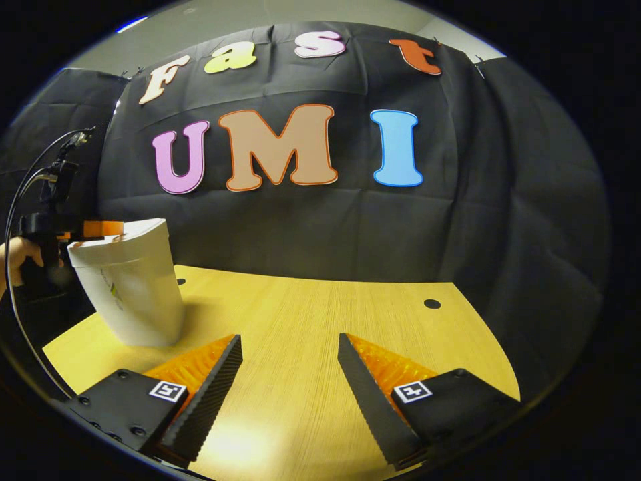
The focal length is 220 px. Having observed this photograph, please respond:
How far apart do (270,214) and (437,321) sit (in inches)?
24.28

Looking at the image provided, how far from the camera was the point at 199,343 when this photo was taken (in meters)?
0.372

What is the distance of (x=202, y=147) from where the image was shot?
633mm

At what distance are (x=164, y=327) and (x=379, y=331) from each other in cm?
47.8

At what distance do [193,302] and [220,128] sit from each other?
2.143ft

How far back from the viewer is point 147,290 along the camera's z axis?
0.291 m

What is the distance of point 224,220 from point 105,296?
0.510 m

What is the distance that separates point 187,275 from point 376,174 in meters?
0.765

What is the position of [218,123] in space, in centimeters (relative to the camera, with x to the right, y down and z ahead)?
(-32.6, -47.4, 60.2)

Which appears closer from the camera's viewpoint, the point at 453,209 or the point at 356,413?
the point at 356,413

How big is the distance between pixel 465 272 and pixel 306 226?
62.1cm

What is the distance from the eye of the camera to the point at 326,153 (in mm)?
624

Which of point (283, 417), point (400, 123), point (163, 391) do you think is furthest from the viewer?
point (400, 123)

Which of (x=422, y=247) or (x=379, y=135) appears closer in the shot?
(x=379, y=135)

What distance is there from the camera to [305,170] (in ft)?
2.117

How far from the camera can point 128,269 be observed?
26.0 centimetres

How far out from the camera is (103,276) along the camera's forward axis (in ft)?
0.773

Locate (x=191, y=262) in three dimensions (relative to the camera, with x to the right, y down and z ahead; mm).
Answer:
(-518, 90, 781)

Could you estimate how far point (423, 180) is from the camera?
2.041 feet

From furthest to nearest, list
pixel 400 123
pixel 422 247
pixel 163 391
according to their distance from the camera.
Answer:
pixel 422 247, pixel 400 123, pixel 163 391

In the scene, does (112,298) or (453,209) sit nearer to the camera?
(112,298)

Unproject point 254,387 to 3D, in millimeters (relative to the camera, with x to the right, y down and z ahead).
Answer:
(-103, 284, 283)

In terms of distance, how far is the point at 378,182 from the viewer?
639mm
